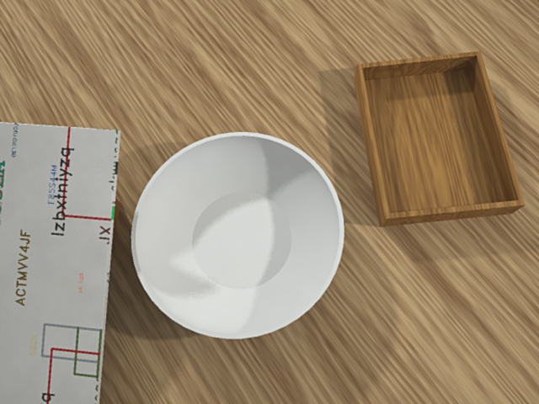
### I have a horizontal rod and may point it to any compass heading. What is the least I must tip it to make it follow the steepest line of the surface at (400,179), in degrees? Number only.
0

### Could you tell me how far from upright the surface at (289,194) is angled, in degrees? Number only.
61

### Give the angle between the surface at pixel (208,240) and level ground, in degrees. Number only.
0

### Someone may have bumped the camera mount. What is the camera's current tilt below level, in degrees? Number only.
71

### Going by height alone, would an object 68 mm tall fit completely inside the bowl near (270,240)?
no

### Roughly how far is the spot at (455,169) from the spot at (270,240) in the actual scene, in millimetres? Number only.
177

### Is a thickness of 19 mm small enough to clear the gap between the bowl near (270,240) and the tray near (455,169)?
yes

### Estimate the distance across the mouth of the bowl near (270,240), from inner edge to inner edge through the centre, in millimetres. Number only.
162

